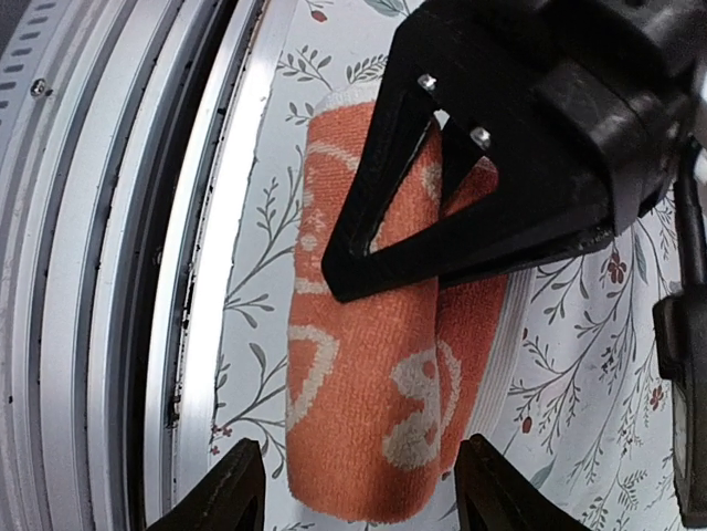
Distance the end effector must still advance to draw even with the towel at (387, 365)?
Something like 1.4 cm.
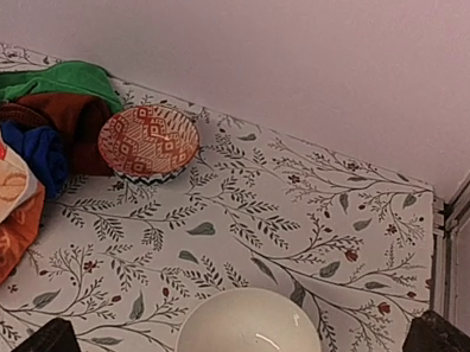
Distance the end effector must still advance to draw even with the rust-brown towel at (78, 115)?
Something like 37.1 cm.
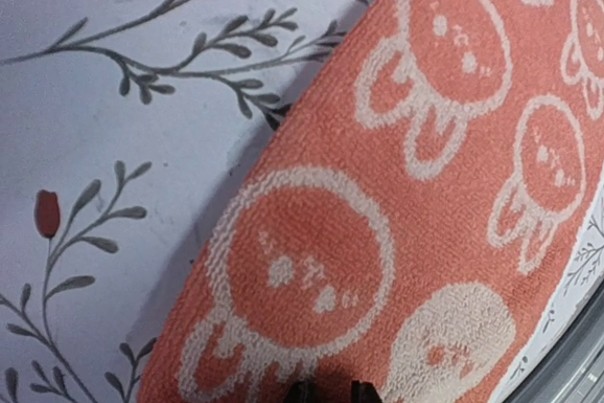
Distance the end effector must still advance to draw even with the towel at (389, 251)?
Something like 1.8 cm.
